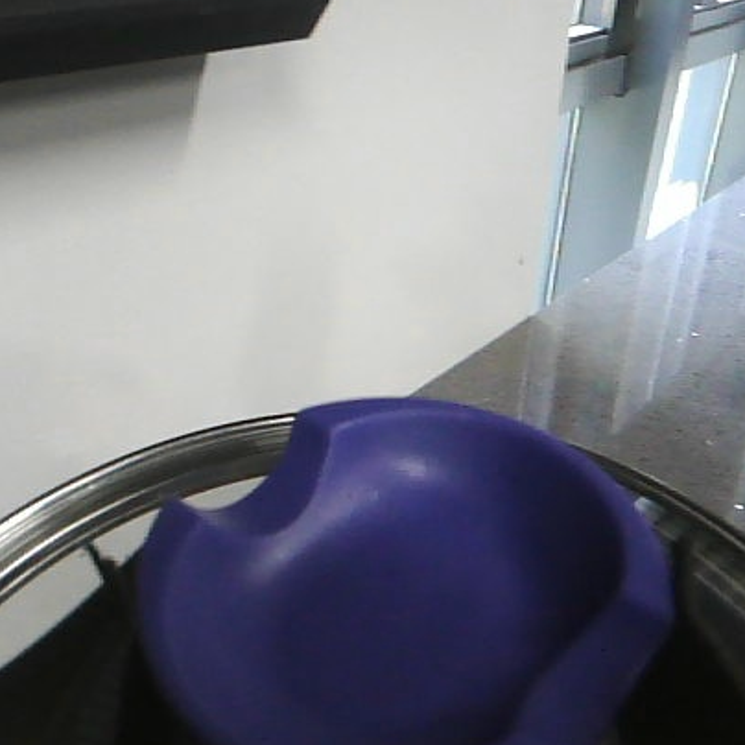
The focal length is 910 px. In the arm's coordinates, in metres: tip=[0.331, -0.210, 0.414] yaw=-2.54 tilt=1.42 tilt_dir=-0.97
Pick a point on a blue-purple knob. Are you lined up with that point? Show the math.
Blue-purple knob: at (390, 605)
Where the gripper would land, going straight down: (407, 605)
Error right in the image ~ -0.002 m
Error up in the image ~ -0.007 m
Image right, in the arm's axes = (cos(yaw), sin(yaw)) = (cos(-2.54), sin(-2.54)) = (-0.824, -0.566)
Image up, in the arm's axes = (-sin(yaw), cos(yaw)) = (0.566, -0.824)
Move = error right * image right + error up * image up = -0.002 * (-0.824, -0.566) + (-0.007) * (0.566, -0.824) = (-0.002, 0.007) m
New position = tip + move = (0.331, -0.210) + (-0.002, 0.007) = (0.329, -0.203) m
Length of the move = sqrt((-0.002)**2 + 0.007**2) = 0.007 m
Lined up (within 0.02 m)? 0.007 < 0.02, so yes
